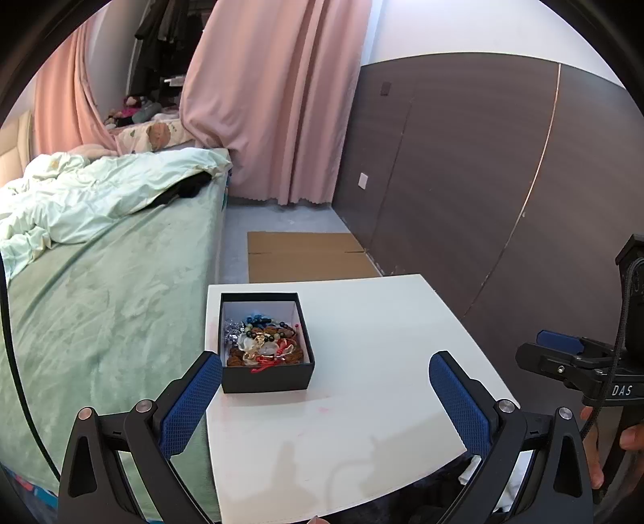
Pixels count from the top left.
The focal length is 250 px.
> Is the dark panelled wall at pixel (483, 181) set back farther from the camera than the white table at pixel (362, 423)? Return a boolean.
true
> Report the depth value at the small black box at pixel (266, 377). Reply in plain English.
The image puts the small black box at pixel (266, 377) at a depth of 24.8 cm.
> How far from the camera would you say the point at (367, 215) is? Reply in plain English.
The range from the camera to the point at (367, 215) is 143.0 cm.
